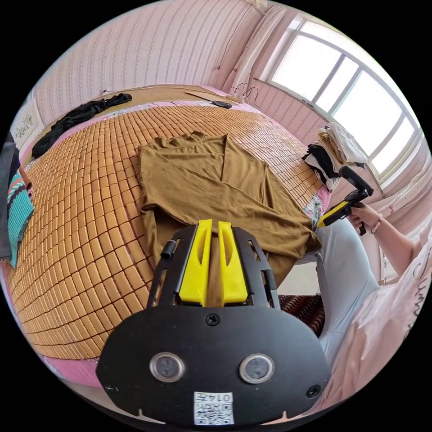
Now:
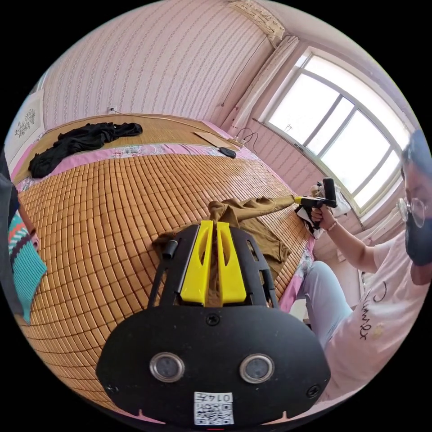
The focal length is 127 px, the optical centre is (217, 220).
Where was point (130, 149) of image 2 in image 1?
[117, 112]
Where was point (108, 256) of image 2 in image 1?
[75, 184]
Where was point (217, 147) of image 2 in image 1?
[210, 101]
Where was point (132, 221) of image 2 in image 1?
[102, 155]
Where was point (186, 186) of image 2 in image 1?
[164, 125]
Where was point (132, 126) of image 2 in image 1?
[121, 95]
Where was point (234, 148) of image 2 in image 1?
[232, 103]
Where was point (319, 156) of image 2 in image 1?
[330, 113]
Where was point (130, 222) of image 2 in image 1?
[100, 156]
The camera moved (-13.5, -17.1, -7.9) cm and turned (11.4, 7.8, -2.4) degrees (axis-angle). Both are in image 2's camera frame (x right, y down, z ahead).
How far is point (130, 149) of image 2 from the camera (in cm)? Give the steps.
Match in image 1: (117, 112)
Lens distortion: too large to triangulate
Depth ≈ 53.2 cm
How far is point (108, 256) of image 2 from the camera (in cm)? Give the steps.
Match in image 1: (75, 184)
Lens distortion: too large to triangulate
Depth ≈ 24.2 cm
